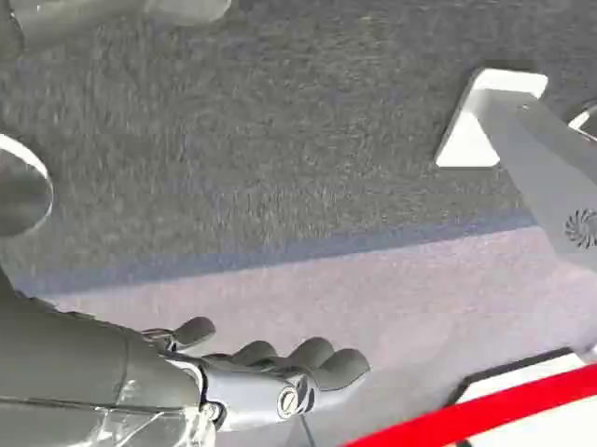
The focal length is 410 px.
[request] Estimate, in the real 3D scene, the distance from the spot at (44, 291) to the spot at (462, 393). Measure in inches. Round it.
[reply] about 101 in
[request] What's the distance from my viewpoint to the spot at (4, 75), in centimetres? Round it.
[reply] about 71 cm
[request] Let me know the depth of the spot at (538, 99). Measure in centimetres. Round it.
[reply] about 115 cm
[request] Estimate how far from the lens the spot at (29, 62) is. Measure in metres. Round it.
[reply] about 0.71 m
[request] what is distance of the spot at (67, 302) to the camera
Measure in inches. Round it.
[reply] about 42 in
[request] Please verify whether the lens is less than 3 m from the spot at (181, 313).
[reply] yes
